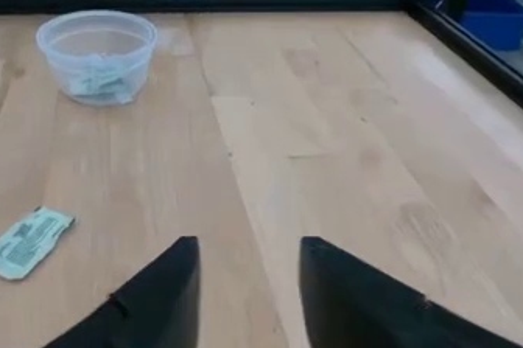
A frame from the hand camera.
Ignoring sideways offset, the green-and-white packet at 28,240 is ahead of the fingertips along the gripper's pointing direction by 7.2in.
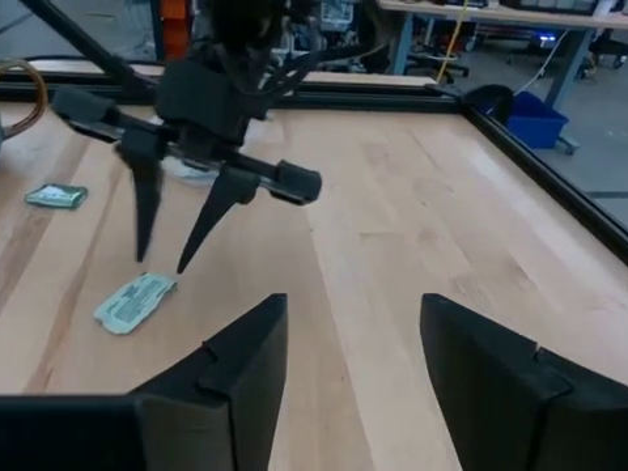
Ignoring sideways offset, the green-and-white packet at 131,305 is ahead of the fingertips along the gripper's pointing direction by 6.7in.
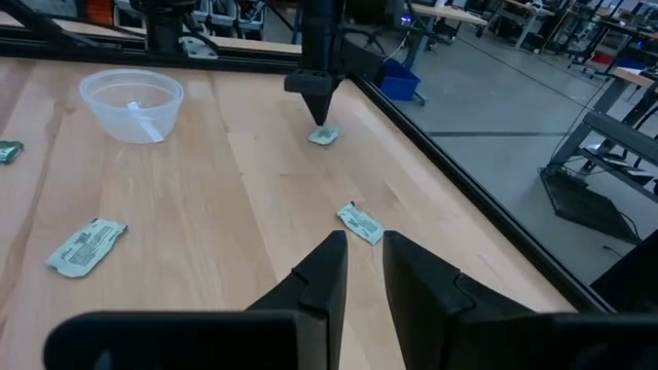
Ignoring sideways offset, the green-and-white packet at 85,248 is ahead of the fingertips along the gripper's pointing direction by 5.5in.
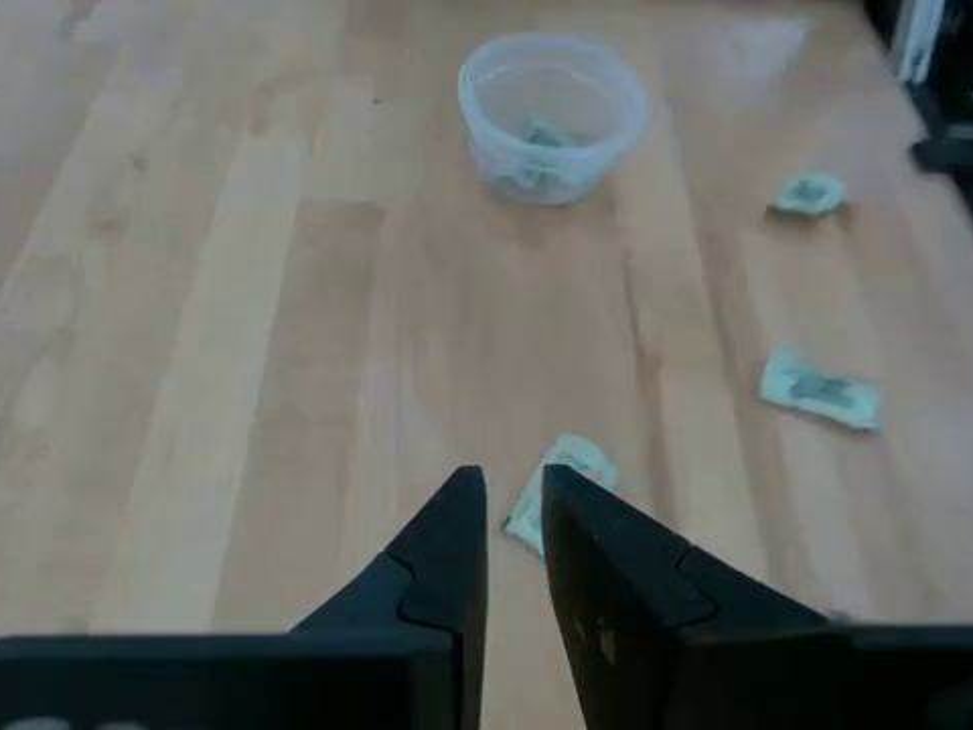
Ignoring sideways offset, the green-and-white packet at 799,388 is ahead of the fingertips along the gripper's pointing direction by 8.6in.
